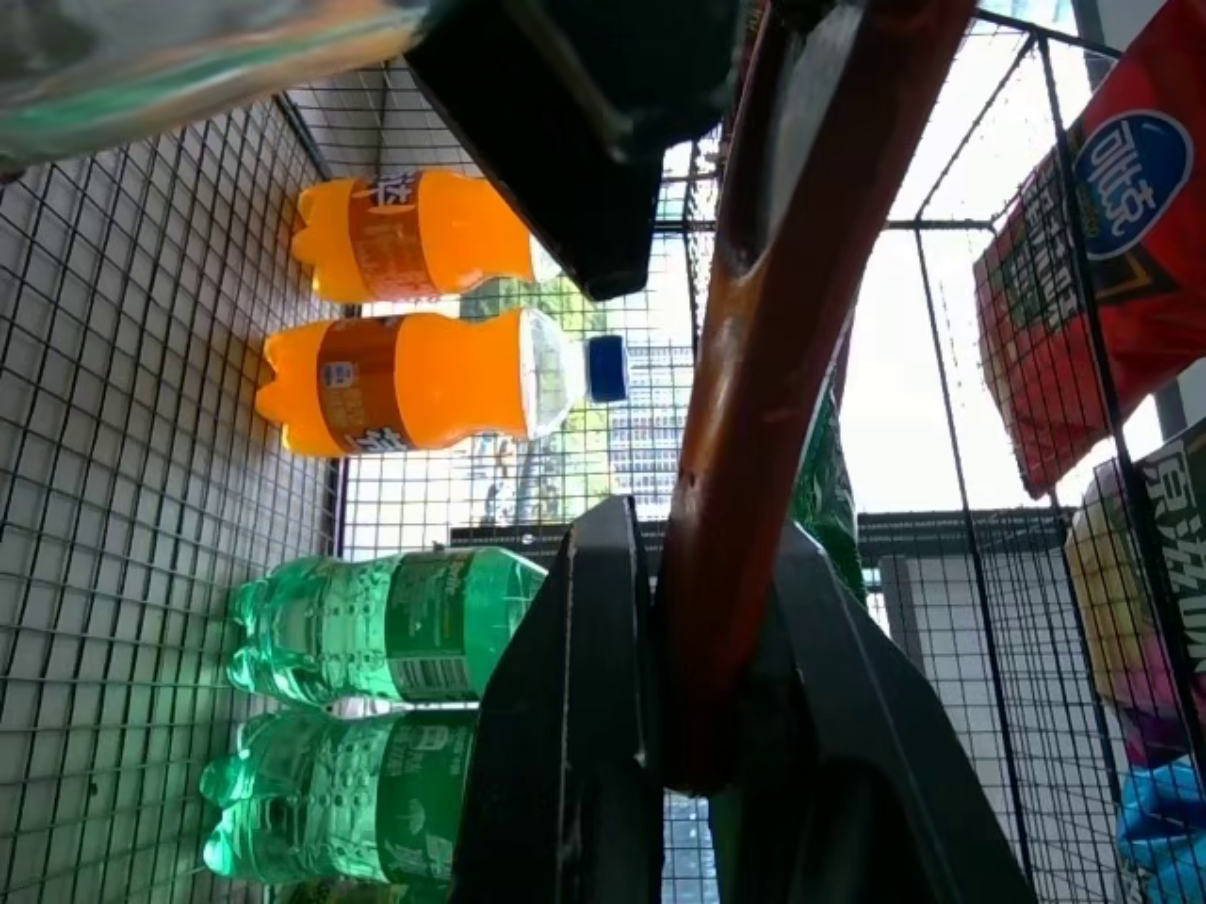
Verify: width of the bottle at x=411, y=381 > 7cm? No
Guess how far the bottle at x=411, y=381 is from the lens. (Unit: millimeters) 313mm
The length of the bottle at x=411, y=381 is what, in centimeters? 16.1cm
